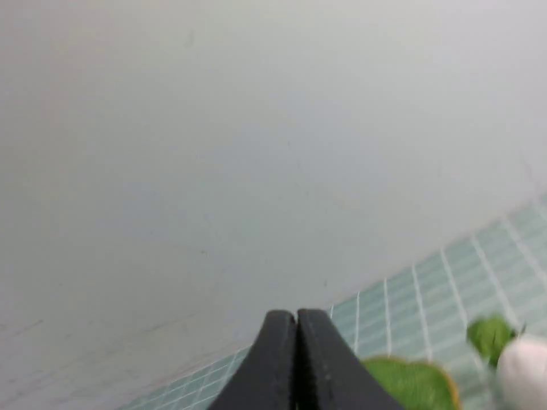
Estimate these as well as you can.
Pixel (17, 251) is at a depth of 83.5 centimeters.
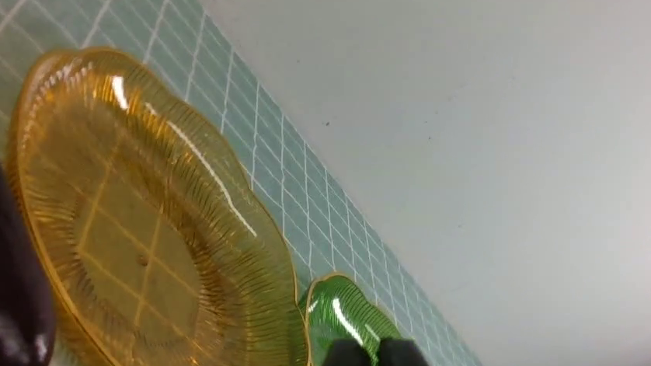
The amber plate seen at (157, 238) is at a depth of 45.4 centimeters.
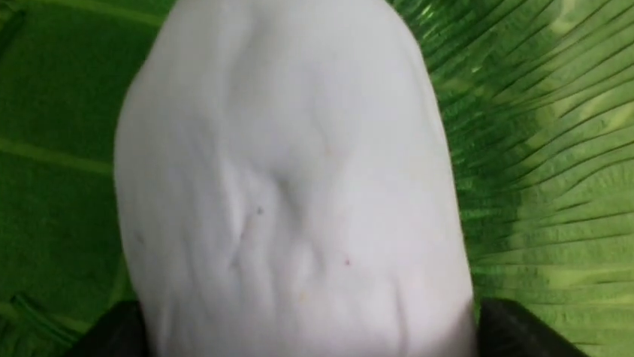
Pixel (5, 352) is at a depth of 17.2 centimeters.
